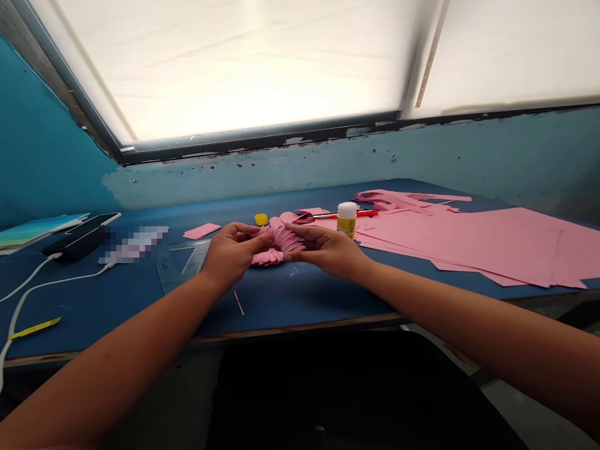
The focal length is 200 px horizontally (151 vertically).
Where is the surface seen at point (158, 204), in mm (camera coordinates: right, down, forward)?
(-581, -112, 735)

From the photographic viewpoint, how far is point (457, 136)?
78.6 centimetres

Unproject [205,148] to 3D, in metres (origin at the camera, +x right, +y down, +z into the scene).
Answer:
(-0.327, -0.348, 0.634)

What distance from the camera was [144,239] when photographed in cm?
43.4

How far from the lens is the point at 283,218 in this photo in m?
0.488

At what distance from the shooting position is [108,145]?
1.864 ft

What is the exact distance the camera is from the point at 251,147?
66.4 centimetres

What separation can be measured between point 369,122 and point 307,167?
26.9 cm

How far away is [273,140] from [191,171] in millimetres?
330

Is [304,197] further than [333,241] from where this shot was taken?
Yes

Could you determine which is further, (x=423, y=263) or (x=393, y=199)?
(x=393, y=199)

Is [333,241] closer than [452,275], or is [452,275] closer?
[333,241]

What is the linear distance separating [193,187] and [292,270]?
0.636m

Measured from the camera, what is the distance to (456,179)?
3.006 feet

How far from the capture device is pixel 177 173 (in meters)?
0.663

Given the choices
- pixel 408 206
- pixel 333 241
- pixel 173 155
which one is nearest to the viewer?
pixel 333 241

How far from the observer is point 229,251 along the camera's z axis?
0.232 m

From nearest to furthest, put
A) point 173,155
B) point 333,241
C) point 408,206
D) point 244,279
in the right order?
1. point 333,241
2. point 244,279
3. point 408,206
4. point 173,155

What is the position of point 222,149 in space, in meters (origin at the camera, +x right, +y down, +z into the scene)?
(-0.269, -0.346, 0.646)

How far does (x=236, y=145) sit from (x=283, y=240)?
577 millimetres

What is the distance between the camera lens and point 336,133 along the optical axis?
694 millimetres

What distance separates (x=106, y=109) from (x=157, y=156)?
193 mm

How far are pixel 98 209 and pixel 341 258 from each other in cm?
99.8
